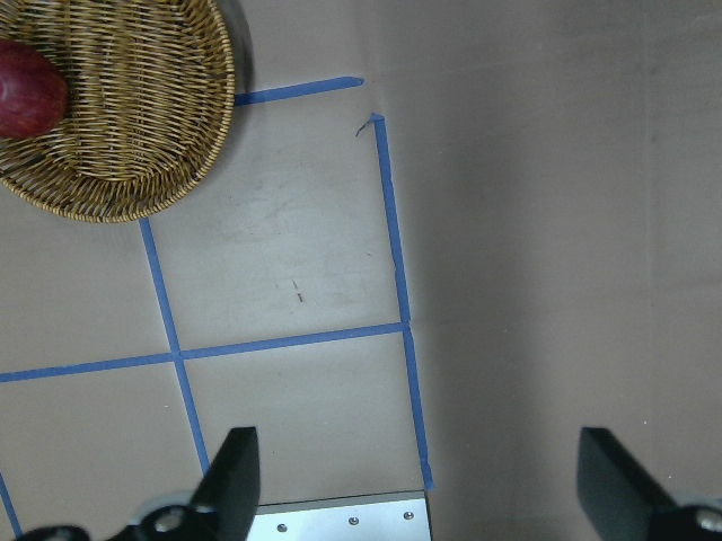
Q: How far does the surface at x=125, y=437 lie from the point of view of this shot? No need to be exact.
A: Approx. 580 mm.
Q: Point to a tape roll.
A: I don't see any tape roll in this image.
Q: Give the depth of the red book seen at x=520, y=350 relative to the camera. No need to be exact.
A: This photo doesn't show any red book.
Q: At which pixel can you see the basket, and how far away, in mm?
A: x=125, y=135, 484 mm
Q: Find the distance between the surface at x=69, y=431 and the camera. No need to be exact.
A: Approx. 579 mm.
